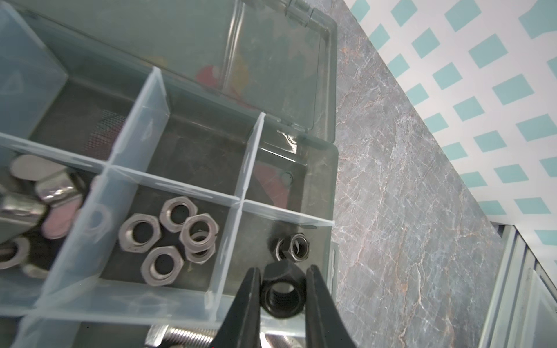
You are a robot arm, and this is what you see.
Starting at the camera, which would the arm touch after the shorter straight move, the threaded screw @ (x=186, y=334) or the black nut @ (x=281, y=293)?
(A) the threaded screw
(B) the black nut
B
Tap the threaded screw @ (x=186, y=334) on its side nearest the black nut @ (x=281, y=293). Does it scoot left or right as the camera sees it?
(A) right
(B) left
B
From the camera's view, to catch the black nut @ (x=281, y=293) before it topples sideways into the threaded screw @ (x=186, y=334), put the support on its left or right side?
(A) left
(B) right
A
If an editor dragged the two together until they overlapped, respecting occlusion by depth, which of the threaded screw @ (x=186, y=334) or the black nut @ (x=281, y=293) would get covered?
(A) the threaded screw
(B) the black nut
A
